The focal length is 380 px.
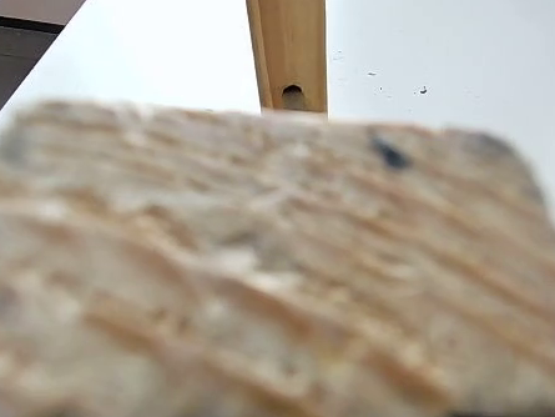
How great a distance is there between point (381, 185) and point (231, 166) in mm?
31

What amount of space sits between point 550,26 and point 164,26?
574 millimetres

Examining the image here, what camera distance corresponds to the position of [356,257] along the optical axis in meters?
0.065

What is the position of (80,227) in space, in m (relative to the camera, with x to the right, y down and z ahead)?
(-0.033, 0.003, 0.068)

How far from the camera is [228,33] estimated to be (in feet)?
1.502

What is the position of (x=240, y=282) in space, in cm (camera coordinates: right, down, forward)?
(-0.6, 1.2, 6.1)

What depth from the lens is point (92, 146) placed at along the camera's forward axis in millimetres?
75

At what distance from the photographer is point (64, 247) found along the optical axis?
0.213ft

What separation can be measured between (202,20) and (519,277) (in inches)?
19.21

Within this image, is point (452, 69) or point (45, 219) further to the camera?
point (452, 69)

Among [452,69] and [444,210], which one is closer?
[444,210]

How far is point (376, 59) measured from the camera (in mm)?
455

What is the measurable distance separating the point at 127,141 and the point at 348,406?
0.202 ft

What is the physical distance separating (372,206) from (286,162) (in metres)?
0.020

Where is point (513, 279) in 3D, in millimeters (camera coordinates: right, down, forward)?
(41, 12, 63)

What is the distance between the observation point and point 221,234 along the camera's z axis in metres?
0.068

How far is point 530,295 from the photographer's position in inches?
2.41

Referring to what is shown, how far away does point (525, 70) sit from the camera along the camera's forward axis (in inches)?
18.68

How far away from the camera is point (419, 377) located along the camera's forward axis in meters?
0.053
